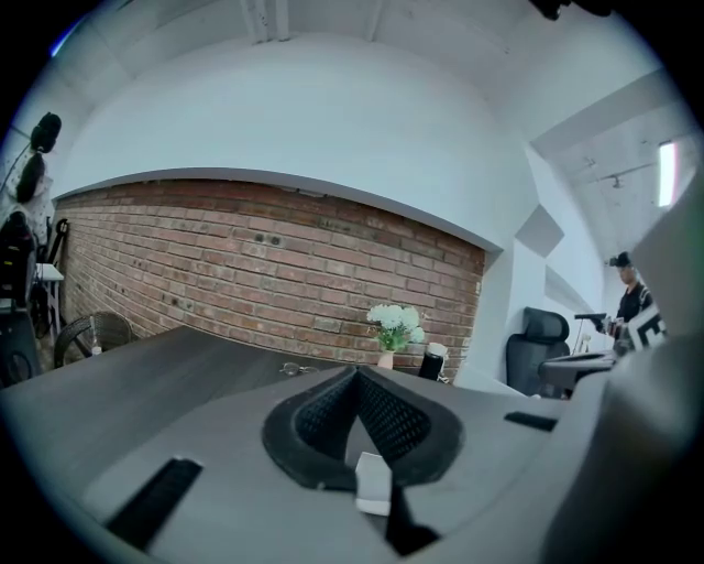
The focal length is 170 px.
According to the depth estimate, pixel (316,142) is 513 millimetres from the camera.
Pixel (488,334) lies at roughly 667 millimetres from the camera.
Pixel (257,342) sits 605 millimetres from the camera.
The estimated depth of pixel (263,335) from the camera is 610 millimetres.
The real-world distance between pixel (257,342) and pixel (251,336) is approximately 35 millimetres.
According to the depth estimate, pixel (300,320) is 637 millimetres from the camera.
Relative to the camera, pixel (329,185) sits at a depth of 543 millimetres.
